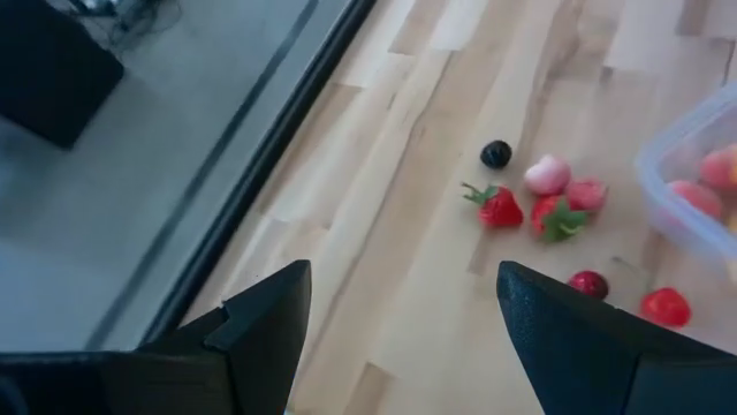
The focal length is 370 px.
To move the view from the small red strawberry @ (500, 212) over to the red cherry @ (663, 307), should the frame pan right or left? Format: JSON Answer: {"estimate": "right"}
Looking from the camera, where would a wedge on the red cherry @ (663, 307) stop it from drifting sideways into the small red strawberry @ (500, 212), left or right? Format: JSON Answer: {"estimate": "left"}
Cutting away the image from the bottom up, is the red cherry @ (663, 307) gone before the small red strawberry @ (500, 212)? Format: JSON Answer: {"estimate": "yes"}
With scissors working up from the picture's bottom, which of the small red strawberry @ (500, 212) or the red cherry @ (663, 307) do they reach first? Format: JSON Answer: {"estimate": "the red cherry"}
